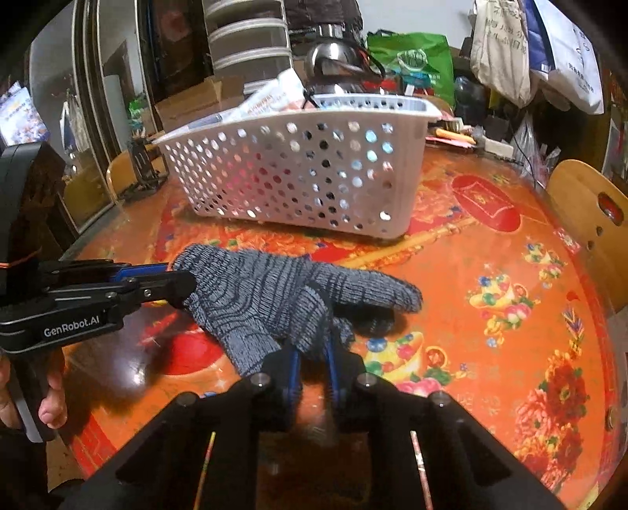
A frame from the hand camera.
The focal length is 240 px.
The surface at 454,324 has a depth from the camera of 14.9 cm.
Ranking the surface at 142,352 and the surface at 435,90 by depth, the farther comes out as the surface at 435,90.
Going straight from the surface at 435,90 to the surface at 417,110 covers 80.1 cm.
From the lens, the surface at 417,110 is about 23.8 cm away.
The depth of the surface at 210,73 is 84.4 cm.
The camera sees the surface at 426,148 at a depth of 43.4 cm.
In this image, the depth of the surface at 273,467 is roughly 9.8 cm.
